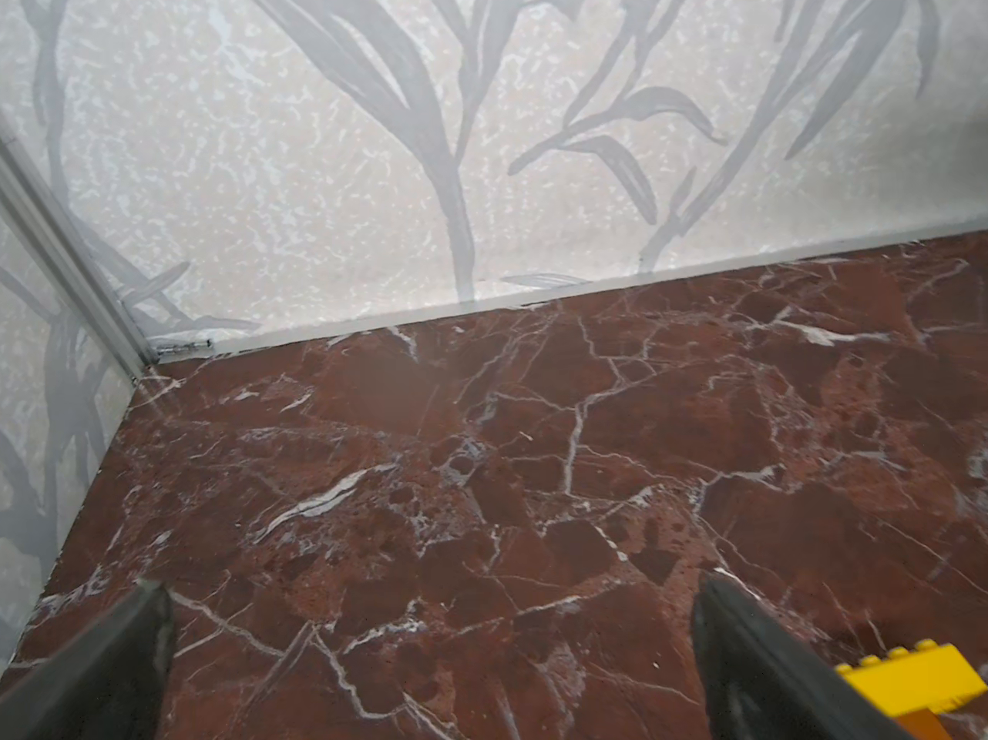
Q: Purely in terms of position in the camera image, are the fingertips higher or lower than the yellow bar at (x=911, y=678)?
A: Higher.
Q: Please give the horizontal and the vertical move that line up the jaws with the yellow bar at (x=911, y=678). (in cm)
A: 24.5 centimetres to the right / 18.8 centimetres down.
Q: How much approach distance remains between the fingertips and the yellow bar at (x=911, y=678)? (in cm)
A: 9.4 centimetres.
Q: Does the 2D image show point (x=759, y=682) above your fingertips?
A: No.
